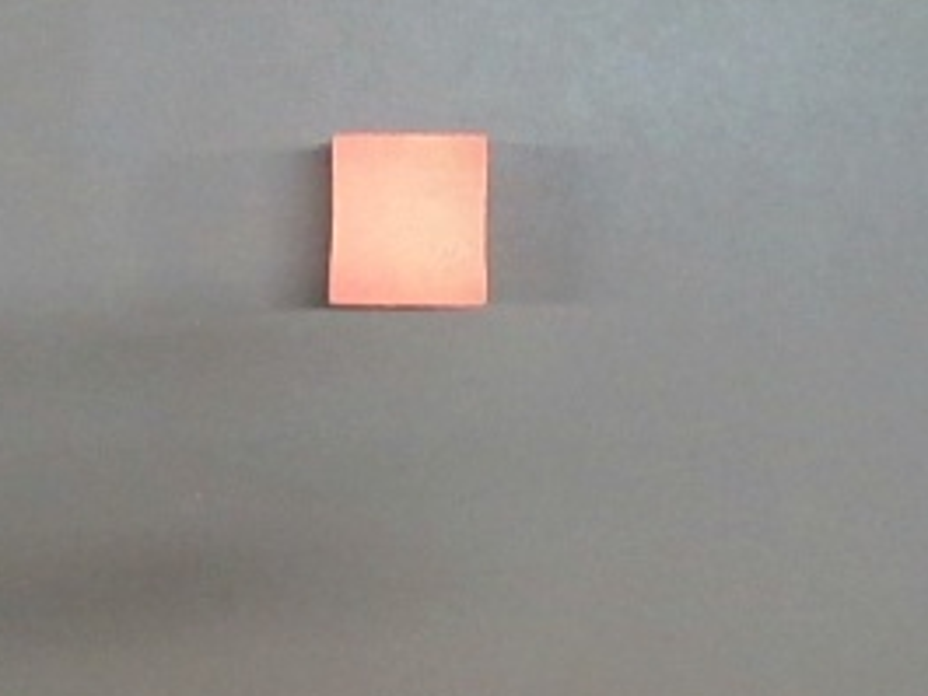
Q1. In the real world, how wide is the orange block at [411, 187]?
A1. 2.3 inches.

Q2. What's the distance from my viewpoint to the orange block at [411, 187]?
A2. 20.3 inches.

